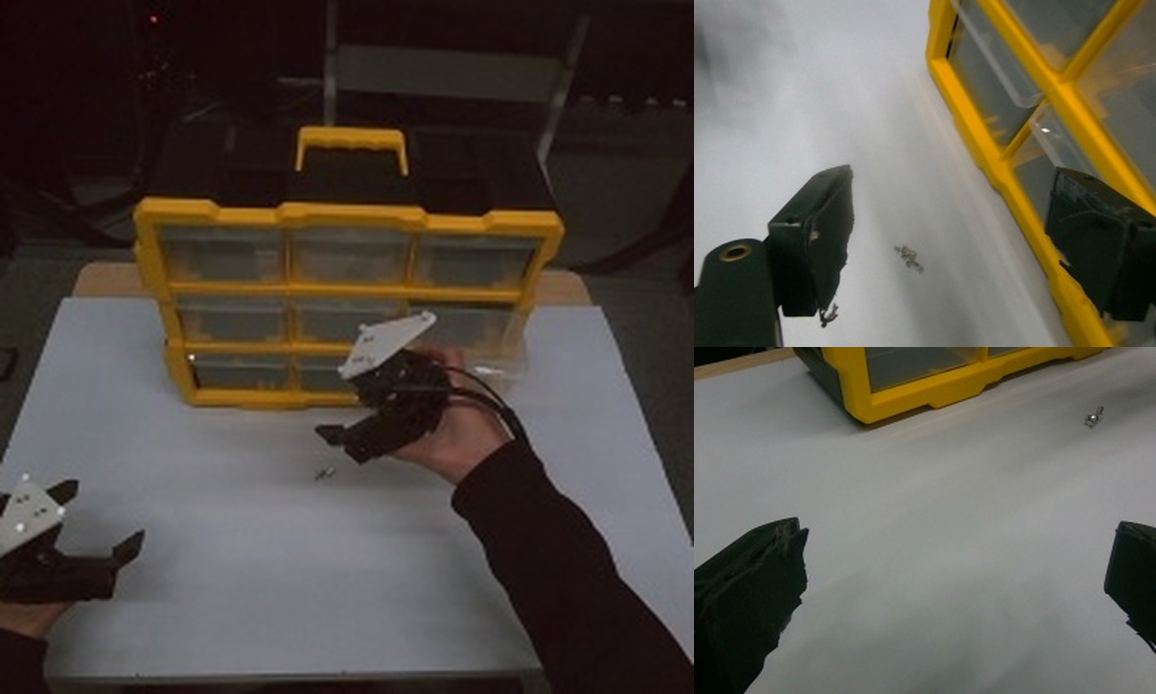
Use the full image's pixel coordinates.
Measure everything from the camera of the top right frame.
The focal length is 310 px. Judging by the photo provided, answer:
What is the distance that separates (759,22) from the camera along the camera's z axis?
33.1 centimetres

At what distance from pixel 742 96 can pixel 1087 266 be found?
31.3 cm

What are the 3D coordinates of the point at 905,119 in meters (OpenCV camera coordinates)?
(-0.019, -0.052, 0.302)

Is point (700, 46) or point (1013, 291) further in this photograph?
point (700, 46)

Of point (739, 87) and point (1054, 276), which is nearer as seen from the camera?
point (1054, 276)

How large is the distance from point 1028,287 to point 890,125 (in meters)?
0.184

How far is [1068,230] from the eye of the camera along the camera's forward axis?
0.298 ft

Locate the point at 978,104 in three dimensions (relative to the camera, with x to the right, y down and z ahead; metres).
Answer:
(0.048, -0.061, 0.279)

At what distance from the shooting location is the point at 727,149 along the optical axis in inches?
10.40

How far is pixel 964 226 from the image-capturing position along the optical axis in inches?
10.40

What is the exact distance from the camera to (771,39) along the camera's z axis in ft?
1.058

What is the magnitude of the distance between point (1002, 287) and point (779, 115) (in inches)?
9.64

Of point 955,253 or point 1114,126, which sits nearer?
point 1114,126

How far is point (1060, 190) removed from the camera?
95 millimetres

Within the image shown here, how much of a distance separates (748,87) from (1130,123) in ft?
1.014

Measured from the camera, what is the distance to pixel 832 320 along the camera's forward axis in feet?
0.723

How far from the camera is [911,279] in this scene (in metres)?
0.240

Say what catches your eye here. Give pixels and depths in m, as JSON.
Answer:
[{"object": "organizer", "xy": [1048, 145], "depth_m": 0.196}, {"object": "screw", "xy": [908, 259], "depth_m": 0.246}]
